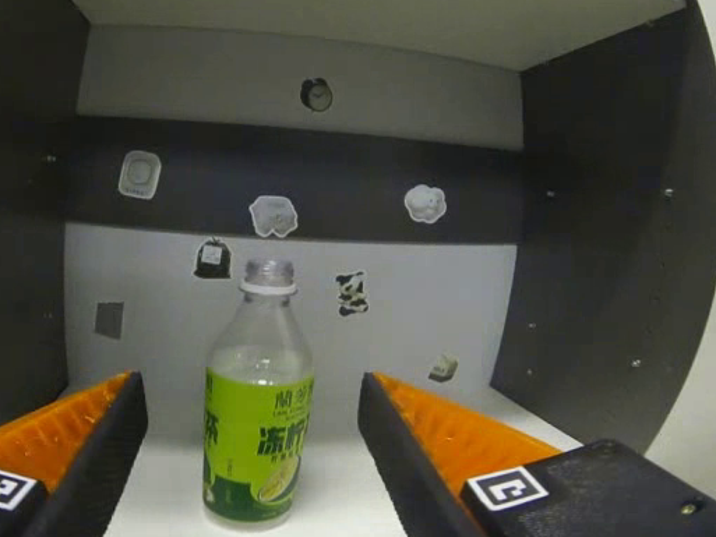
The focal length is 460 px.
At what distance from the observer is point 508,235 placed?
0.494 meters

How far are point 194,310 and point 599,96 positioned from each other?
44.7cm

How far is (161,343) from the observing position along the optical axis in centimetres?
39.7

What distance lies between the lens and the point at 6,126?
20.2 centimetres

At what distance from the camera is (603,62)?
1.099 feet

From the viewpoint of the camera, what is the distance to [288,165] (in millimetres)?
400

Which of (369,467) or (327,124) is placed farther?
(327,124)

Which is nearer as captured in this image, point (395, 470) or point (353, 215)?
point (395, 470)

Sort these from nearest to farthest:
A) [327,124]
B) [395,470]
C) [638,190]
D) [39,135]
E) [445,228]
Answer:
[395,470] < [39,135] < [638,190] < [327,124] < [445,228]

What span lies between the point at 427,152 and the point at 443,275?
5.78 inches

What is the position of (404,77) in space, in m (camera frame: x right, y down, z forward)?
(0.056, -0.218, 0.421)

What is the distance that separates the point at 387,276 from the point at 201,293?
184 millimetres

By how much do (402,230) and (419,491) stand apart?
36.8 centimetres

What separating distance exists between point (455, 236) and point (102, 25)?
44.1 cm

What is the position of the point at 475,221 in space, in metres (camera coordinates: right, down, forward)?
(0.129, -0.054, 0.476)

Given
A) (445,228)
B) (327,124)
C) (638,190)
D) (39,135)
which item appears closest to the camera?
(39,135)

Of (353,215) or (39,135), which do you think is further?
(353,215)

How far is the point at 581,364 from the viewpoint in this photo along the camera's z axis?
384 mm

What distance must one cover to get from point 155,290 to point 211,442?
0.207 meters

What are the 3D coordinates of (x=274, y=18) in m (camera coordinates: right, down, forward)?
(-0.066, -0.251, 0.335)

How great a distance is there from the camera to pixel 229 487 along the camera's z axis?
238 millimetres

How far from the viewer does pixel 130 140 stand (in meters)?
0.348

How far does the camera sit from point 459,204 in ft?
1.528
